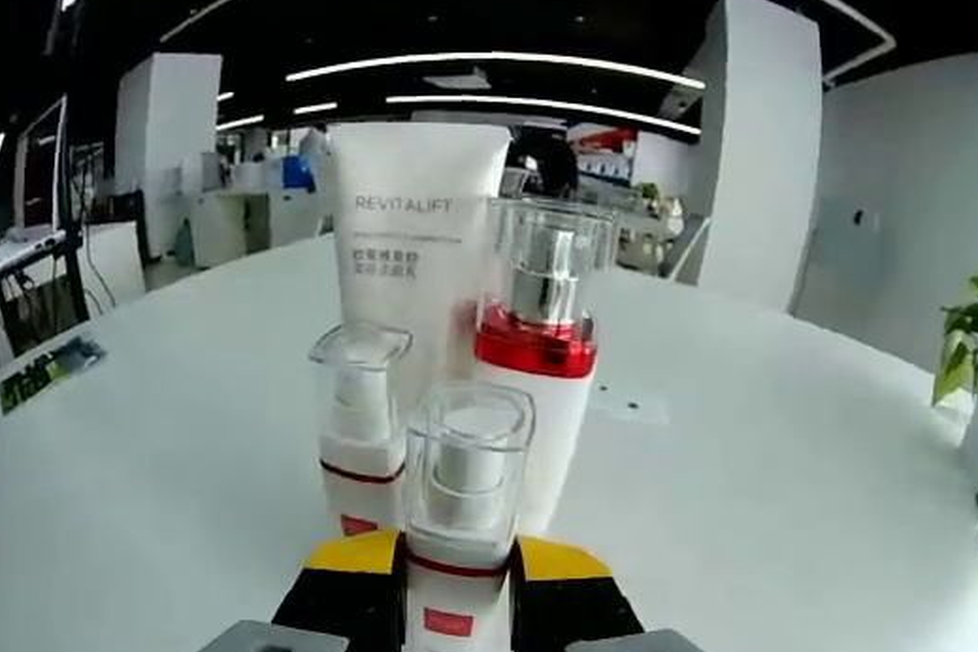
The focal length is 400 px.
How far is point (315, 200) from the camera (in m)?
2.29
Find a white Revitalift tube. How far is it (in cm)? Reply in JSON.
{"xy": [413, 183], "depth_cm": 11.5}
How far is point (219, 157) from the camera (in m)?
2.94
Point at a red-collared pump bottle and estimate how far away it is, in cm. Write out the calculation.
Position in the image: (551, 247)
Edges: (473, 358), (593, 372)
Span in the image = sqrt((593 - 473)^2 + (372 - 358)^2) = 121 px
Physical span: about 3.6 cm
Distance from the camera = focal length * physical span / span in the image = 400 * 3.6 / 121 = 11.9 cm
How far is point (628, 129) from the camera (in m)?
4.55
